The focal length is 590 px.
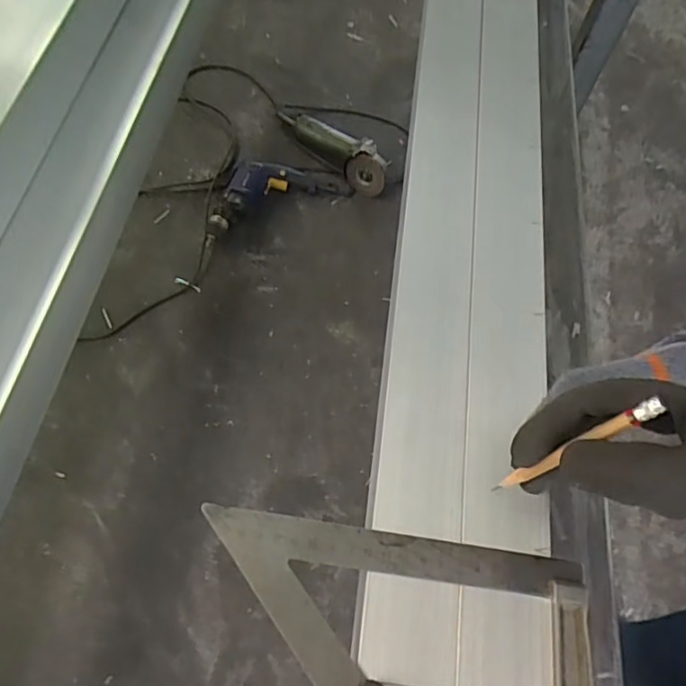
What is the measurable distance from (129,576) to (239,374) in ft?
1.255

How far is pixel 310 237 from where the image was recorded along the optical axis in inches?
49.58

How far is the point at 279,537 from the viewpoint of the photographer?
31.6 cm

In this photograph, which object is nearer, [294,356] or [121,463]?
[121,463]

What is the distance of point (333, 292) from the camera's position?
1.184 metres

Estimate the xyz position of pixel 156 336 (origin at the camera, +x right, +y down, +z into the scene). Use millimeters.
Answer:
(-353, -13, 1112)

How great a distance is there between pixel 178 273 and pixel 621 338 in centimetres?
90.1

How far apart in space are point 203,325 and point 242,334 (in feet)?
0.253

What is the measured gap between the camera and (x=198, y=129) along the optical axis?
132.8 cm

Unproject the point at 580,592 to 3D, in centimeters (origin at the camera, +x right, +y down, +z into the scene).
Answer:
(12.7, 13.4, 31.4)

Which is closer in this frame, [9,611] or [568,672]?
[568,672]

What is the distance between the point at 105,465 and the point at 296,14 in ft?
3.819

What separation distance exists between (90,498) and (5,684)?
277mm

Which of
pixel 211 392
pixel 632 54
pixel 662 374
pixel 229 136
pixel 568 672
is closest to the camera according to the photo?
pixel 662 374

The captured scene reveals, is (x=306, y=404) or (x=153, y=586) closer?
(x=153, y=586)

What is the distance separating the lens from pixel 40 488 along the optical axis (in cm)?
98.5

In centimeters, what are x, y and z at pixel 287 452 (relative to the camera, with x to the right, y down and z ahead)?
(-9.7, 19.2, 103.5)

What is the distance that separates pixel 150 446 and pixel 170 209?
1.661ft

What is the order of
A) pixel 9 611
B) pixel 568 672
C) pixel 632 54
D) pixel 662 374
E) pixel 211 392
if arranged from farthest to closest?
pixel 632 54, pixel 211 392, pixel 9 611, pixel 568 672, pixel 662 374

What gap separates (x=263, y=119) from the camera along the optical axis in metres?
1.366

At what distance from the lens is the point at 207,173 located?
1.285m

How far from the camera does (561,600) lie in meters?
0.314

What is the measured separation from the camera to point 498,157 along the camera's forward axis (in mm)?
459
